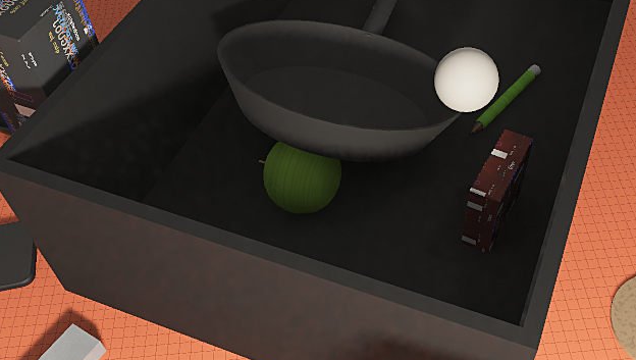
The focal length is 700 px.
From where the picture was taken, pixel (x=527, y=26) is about 842 mm away.
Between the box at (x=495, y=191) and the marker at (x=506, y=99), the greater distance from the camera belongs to the marker.
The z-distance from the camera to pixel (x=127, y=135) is 652 mm.
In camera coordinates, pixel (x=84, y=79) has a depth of 575 mm.
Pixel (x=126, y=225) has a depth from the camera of 492 mm.
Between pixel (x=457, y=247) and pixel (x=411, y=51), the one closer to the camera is pixel (x=457, y=247).
